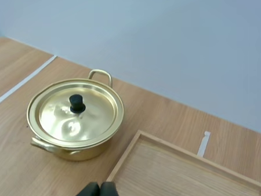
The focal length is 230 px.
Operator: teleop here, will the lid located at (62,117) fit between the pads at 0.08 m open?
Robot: No
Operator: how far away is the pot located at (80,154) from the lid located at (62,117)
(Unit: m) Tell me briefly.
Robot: Looks like 0.069 m.
